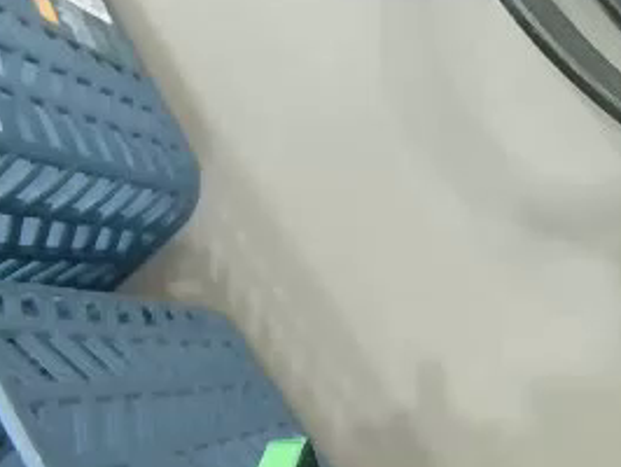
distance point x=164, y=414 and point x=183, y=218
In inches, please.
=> 4
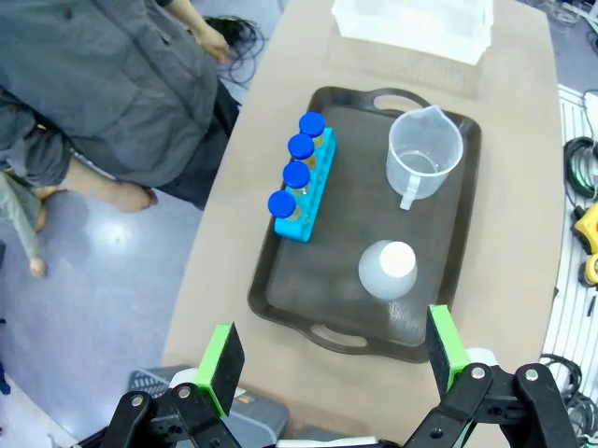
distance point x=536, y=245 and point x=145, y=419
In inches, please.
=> 22
